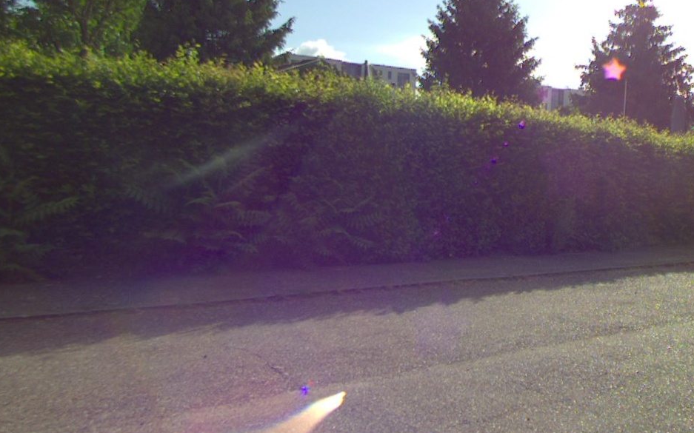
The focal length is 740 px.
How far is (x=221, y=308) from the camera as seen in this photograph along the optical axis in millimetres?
6907

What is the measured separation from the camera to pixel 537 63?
39.1 m

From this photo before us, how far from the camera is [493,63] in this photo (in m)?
37.5

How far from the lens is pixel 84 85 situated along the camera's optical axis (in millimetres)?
8135

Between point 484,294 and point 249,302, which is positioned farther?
point 484,294

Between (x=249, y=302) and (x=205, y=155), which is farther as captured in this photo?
(x=205, y=155)

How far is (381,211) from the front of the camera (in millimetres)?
9646

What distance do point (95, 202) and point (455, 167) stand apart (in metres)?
4.85

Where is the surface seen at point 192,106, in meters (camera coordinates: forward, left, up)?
(8.55, 1.70, 1.19)

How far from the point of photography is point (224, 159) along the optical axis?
8.32m

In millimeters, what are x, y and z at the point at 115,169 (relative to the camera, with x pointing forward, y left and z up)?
(8220, 2397, 486)

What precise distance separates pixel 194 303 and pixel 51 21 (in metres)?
4.60

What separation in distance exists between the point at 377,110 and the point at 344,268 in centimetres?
214

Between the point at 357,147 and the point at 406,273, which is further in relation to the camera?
the point at 357,147

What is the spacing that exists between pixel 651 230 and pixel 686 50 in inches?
1072

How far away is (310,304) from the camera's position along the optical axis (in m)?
7.15

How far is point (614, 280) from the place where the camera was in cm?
919

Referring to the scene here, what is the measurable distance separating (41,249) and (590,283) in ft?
20.2

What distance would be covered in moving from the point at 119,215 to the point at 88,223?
1.02 ft

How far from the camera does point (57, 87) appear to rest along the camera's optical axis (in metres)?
7.91

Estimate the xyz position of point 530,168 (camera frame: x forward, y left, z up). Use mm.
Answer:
(11525, -2958, 739)

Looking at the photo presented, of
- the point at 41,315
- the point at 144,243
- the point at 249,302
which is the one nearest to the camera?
the point at 41,315

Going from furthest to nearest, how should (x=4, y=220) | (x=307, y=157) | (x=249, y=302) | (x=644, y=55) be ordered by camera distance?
(x=644, y=55), (x=307, y=157), (x=4, y=220), (x=249, y=302)
